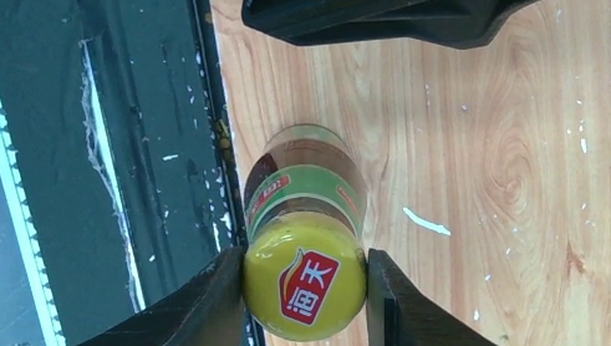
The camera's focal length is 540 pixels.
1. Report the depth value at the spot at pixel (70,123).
The depth is 31.5 centimetres.
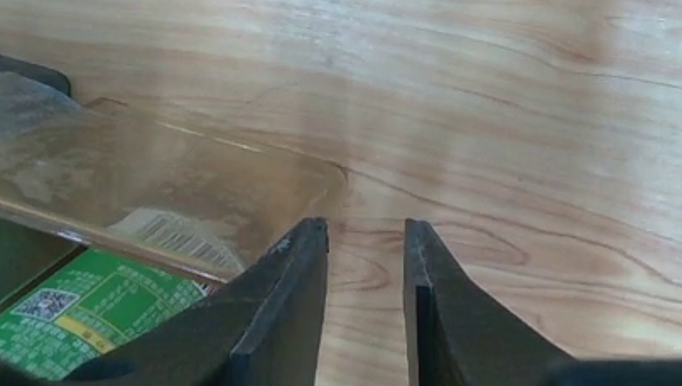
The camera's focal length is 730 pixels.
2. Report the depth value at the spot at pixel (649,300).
The depth is 17.7 centimetres.
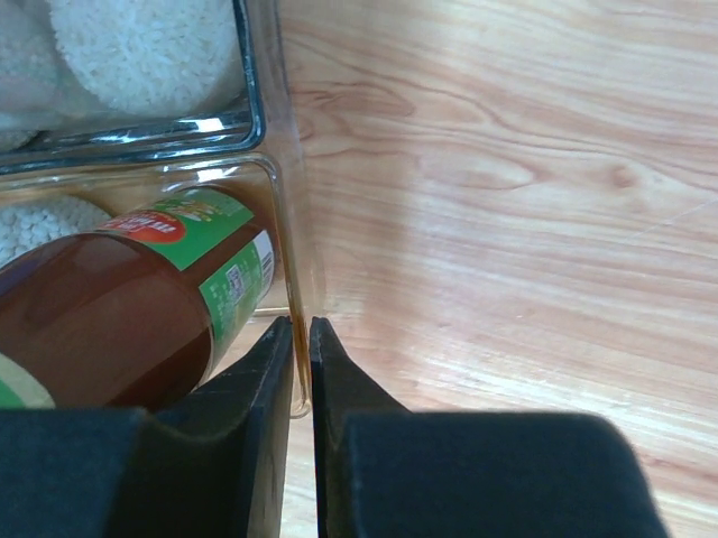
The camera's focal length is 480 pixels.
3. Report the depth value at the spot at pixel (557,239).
The depth is 19.2 centimetres.
